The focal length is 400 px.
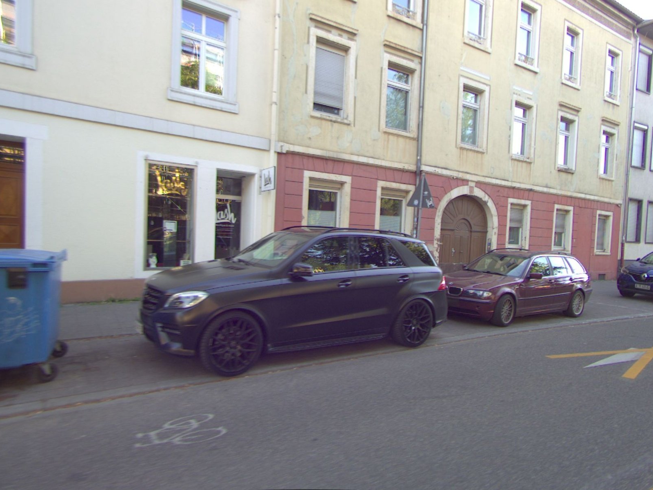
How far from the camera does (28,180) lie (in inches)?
277

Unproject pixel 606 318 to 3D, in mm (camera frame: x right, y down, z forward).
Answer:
(6318, 1596, 9371)

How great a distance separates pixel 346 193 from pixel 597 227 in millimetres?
14174

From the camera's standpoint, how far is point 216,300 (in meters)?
4.41

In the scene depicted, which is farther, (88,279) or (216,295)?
(88,279)

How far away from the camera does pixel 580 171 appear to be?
1782 cm

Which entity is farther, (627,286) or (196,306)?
(627,286)

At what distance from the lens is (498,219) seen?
1473cm

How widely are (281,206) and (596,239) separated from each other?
1642 centimetres

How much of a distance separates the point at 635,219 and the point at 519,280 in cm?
1668

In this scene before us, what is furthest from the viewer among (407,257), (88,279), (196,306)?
(88,279)

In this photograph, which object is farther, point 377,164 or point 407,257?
point 377,164

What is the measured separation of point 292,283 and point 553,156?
1538 centimetres

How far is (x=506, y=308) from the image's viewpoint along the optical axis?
809cm

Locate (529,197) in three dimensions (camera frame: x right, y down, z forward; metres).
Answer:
(7.73, -1.73, 15.72)

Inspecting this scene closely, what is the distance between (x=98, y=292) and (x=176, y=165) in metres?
2.99

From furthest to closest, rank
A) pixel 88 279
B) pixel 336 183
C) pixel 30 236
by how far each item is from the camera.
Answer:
pixel 336 183, pixel 88 279, pixel 30 236

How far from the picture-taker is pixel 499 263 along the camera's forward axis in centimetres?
975

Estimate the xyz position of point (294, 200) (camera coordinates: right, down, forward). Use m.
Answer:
(-0.85, -1.11, 10.38)

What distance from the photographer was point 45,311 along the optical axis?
13.5 ft

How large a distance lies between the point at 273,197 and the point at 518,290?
5867mm

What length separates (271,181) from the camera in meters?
9.69

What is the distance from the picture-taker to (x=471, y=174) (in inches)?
537
